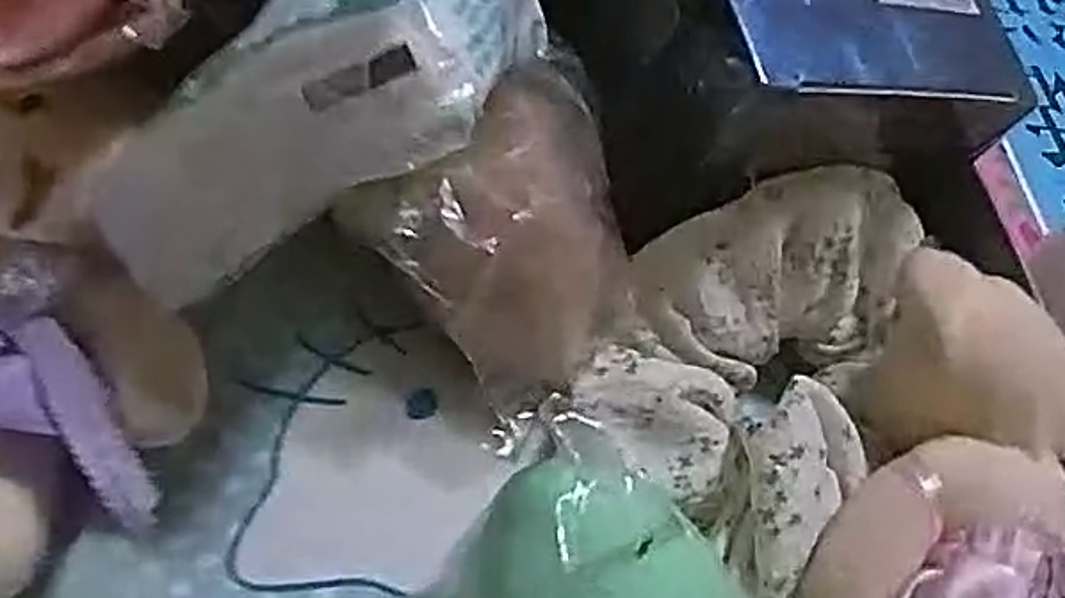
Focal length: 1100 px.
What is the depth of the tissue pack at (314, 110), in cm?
14.0
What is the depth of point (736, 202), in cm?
20.2
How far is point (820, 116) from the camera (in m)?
0.186
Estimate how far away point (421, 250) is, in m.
0.174
